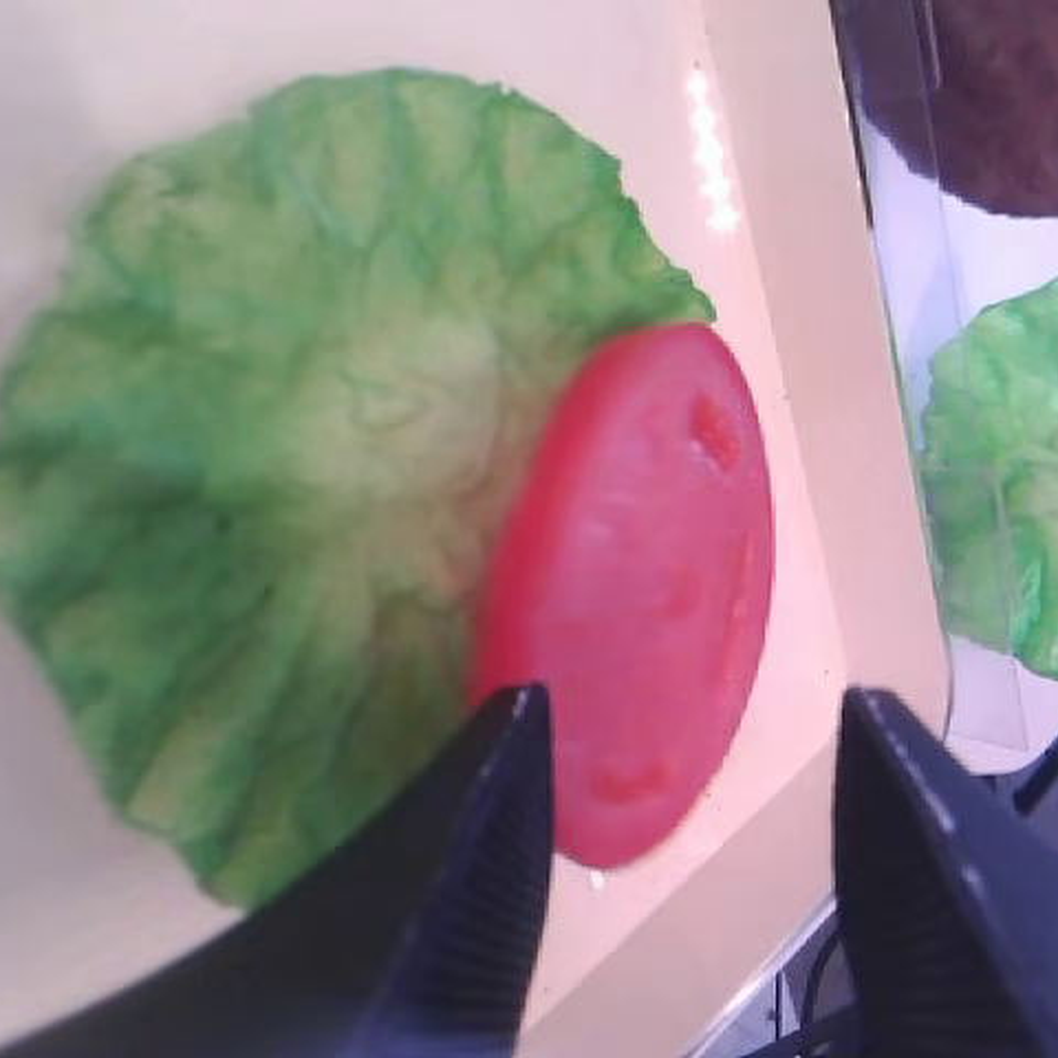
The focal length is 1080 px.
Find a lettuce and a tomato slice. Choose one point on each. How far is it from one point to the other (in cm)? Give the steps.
Lettuce: pixel (272, 441), depth ≈ 14.0 cm
Tomato slice: pixel (633, 583), depth ≈ 15.7 cm
Gap in the image plane ≈ 5.0 cm
Depth gap = 15.7 - 14.0 = 1.7 cm
Total distance = √(gap in the image plane² + depth gap²) = √(5.0² + 1.7²) = 5.3 cm
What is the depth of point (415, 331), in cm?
15.2
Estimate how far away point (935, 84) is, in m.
0.222
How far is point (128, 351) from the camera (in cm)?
12.6
